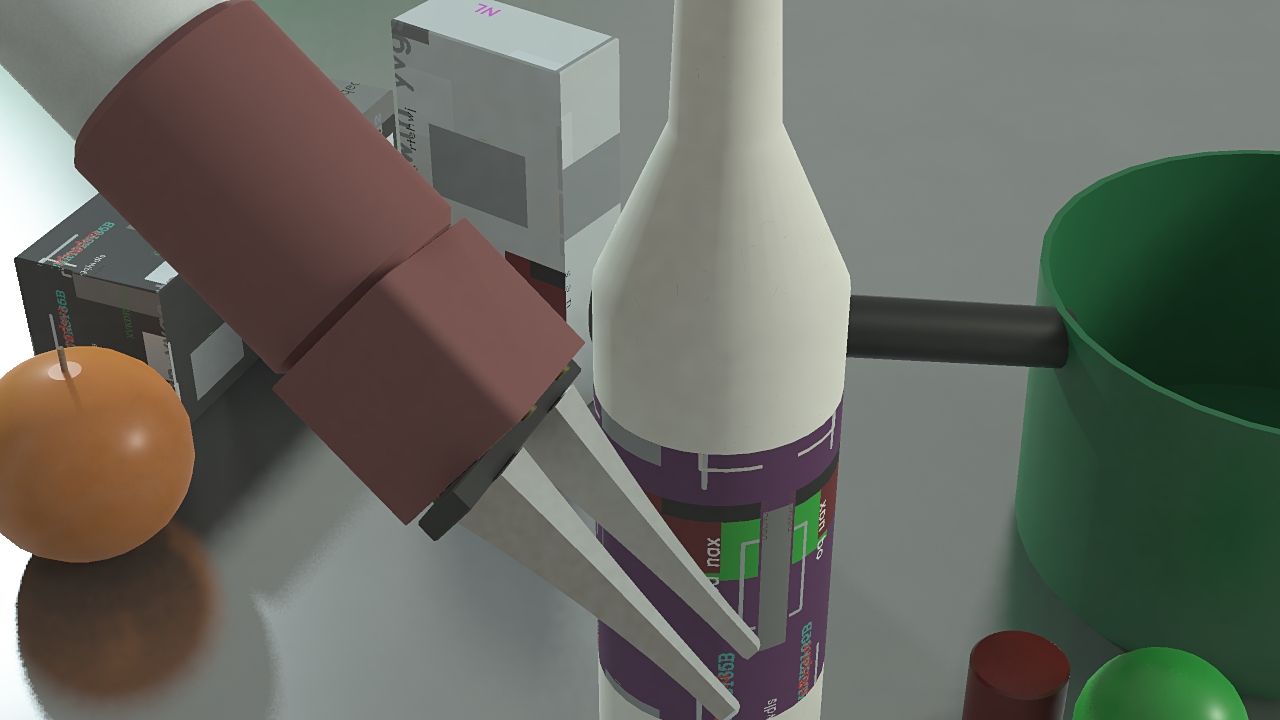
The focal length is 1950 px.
Depth reading at the box located at (x=517, y=139) (cm)? Format: JSON
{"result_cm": 76.6}

I want to know how far the cylinder located at (x=1016, y=678) is from the camera. Use cm. Format: JSON
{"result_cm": 65.5}

how far is it the box located at (x=517, y=139) to the cylinder located at (x=1016, y=678)
Use cm. Format: JSON
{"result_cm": 28.3}

From the camera's point of view, is pixel (x=483, y=480) or pixel (x=1217, y=384) farther away? Format: JSON
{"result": "pixel (x=1217, y=384)"}

How far do you reckon pixel (x=483, y=480) is from pixel (x=525, y=267) (cm)? Format: JSON
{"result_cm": 36.1}

How far do you reckon pixel (x=1080, y=390) is from pixel (x=1169, y=471) (cm)? Format: JSON
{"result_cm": 4.4}

what is distance of pixel (x=1080, y=390) to the camera
Use cm. Format: JSON
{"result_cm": 68.4}

